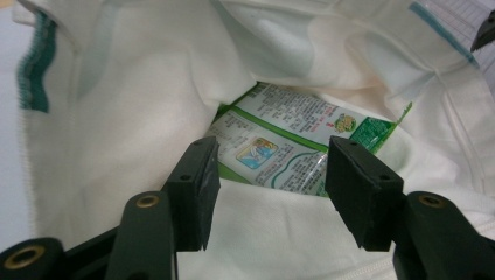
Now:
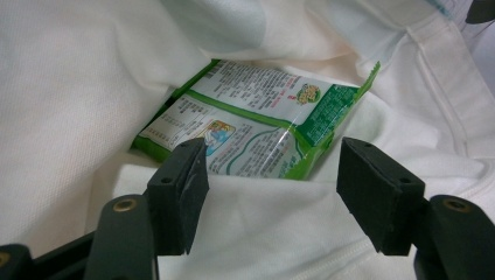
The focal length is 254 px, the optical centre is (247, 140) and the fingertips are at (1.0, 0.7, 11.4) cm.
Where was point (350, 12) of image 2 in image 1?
[385, 51]
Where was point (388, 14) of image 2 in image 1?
[420, 57]
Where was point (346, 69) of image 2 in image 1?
[373, 99]
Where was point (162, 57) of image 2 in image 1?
[221, 79]
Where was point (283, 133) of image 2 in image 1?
[321, 156]
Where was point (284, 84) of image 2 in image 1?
[322, 112]
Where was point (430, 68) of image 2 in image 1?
[454, 107]
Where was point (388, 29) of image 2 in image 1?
[418, 69]
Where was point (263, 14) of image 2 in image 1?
[312, 51]
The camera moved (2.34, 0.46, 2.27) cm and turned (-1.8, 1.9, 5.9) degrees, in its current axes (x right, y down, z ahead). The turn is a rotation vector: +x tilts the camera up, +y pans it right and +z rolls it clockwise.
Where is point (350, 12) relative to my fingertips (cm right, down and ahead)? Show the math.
In image 1: (385, 51)
Lens distortion: small
With the camera's turn undone = (385, 51) rotated by (1.8, -1.9, -5.9) degrees = (366, 30)
Shift in y = 30 − 12 = 18 px
Pixels from centre = 30 − 140 = -110 px
Depth = (focal length × move down − pixels from centre × move ahead) / shift = (254 × 0.46 − (-110) × 2.27) / 18 = (116.84 − (-249.7)) / 18 = 366.54 / 18 = 20.4 cm
Right of the camera ≈ 8.4 cm
Down from the camera ≈ -10.4 cm
Offset = (right, down, depth) − fingertips = (8.4, -10.4, 20.4) − (1.0, 0.7, 11.4) = (7.4, -11.1, 9.0) cm
Between the fingers? no
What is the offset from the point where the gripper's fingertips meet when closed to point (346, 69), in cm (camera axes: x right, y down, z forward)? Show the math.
In image 1: (373, 99)
Lens distortion: small, but the parallax is too slight for a reliable depth
Depth ≈ 25.3 cm
Right of the camera = (x − centre x) × depth / focal length = (346 − 247) × 25.3 / 254 = 9.9 cm
Down from the camera = (y − centre y) × depth / focal length = (69 − 140) × 25.3 / 254 = -7.1 cm
Offset = (right, down, depth) − fingertips = (9.9, -7.1, 25.3) − (1.0, 0.7, 11.4) = (8.9, -7.8, 13.9) cm
Between the fingers? no
